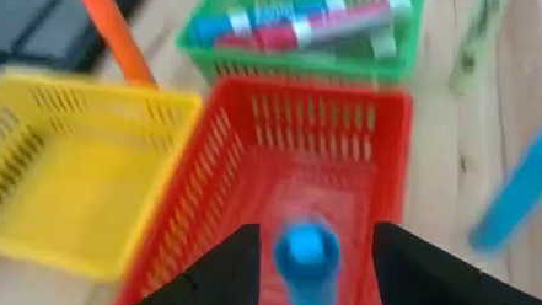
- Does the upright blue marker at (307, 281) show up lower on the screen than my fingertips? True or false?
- true
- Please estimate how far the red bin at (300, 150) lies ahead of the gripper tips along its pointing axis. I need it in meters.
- 0.157 meters
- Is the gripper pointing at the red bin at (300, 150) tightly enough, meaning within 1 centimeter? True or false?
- false
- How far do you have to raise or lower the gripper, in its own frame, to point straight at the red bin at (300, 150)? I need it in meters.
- down by 0.021 meters
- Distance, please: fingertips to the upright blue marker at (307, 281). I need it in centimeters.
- 1.1 centimeters
